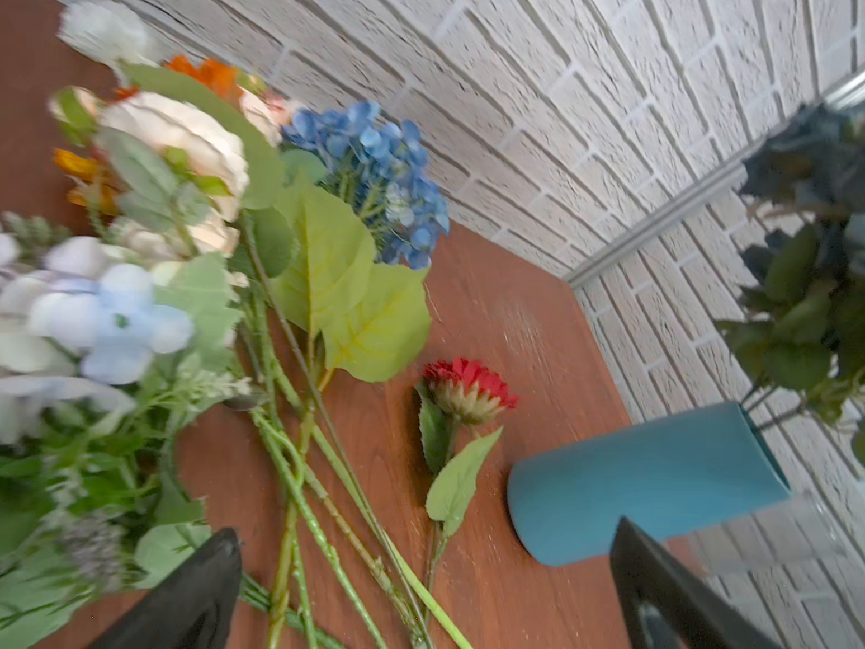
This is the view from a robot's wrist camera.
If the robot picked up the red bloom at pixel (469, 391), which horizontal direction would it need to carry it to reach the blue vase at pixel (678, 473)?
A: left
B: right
B
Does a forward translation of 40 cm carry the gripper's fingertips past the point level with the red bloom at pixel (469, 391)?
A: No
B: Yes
B
